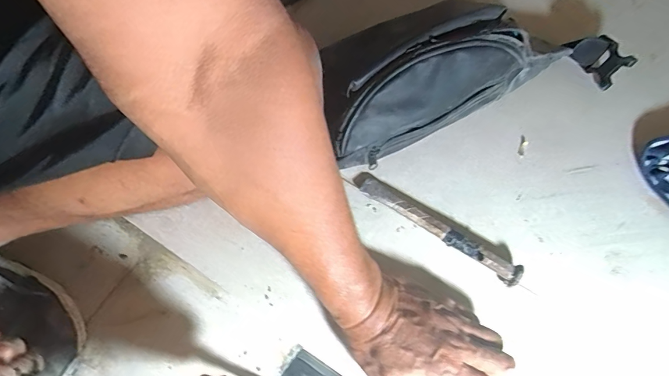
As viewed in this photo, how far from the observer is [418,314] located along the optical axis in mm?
336

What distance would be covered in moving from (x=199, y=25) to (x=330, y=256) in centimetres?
17.7

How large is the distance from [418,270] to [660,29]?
0.55 meters

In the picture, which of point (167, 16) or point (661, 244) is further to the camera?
point (661, 244)

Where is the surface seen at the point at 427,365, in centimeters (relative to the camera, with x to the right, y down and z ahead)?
(7.6, 14.5, 30.9)

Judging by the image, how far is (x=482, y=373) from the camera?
31.8 centimetres

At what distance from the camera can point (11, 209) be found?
326mm

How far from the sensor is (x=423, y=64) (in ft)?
1.24

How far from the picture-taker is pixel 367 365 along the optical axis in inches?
12.85

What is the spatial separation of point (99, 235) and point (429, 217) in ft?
1.44

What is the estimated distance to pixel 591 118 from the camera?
1.548ft

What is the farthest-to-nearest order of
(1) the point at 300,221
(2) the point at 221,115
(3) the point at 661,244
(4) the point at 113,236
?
1. (4) the point at 113,236
2. (3) the point at 661,244
3. (1) the point at 300,221
4. (2) the point at 221,115

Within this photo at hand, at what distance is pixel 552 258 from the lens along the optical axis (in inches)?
16.01

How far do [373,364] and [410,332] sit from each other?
0.137 ft

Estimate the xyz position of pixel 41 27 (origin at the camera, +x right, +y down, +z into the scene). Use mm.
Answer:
(-214, -117, 276)

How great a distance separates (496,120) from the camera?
454 mm

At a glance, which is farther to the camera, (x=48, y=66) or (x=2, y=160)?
(x=2, y=160)

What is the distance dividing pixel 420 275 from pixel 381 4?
0.41 m

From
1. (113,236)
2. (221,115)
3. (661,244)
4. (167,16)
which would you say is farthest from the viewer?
(113,236)

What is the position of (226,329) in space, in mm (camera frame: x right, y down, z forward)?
(-137, 180, 480)

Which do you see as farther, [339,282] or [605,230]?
[605,230]

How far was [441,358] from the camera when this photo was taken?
310mm

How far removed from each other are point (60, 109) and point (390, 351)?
12.37 inches
